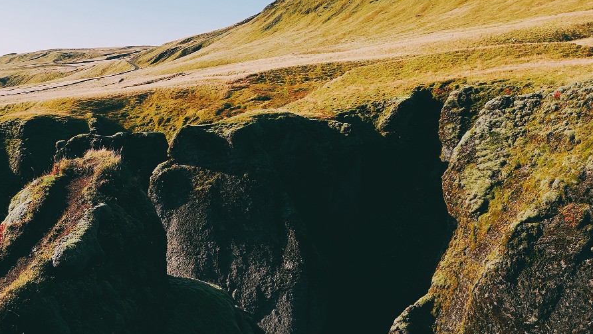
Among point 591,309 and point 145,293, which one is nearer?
point 145,293

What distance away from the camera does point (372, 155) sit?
165ft

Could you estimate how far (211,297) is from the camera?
998 inches

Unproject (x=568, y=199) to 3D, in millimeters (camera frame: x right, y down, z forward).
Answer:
(16098, 1940, 34788)

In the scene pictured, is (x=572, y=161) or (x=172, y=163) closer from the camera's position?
(x=572, y=161)

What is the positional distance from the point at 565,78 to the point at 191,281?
35.4 meters

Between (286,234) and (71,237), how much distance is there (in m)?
26.2

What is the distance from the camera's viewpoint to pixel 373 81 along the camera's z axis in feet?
232

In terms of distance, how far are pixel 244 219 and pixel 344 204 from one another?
32.3 ft

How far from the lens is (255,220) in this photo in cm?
4318

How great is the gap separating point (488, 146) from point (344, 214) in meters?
13.1

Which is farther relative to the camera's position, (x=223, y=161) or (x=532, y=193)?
(x=223, y=161)

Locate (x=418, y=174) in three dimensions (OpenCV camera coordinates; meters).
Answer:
(10.16, 0.62, 48.11)

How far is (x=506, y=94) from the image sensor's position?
154 ft

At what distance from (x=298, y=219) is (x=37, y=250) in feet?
91.3

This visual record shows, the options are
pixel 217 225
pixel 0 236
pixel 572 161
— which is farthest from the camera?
pixel 217 225

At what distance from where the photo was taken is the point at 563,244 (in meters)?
33.1

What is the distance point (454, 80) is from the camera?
53.6 m

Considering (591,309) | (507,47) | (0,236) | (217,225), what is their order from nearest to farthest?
(0,236)
(591,309)
(217,225)
(507,47)

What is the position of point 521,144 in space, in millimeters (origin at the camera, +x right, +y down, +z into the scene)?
(15991, -1717, 41337)

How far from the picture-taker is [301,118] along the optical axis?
49981 mm

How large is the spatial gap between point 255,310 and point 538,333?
19.3 meters

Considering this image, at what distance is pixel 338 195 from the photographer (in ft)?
159
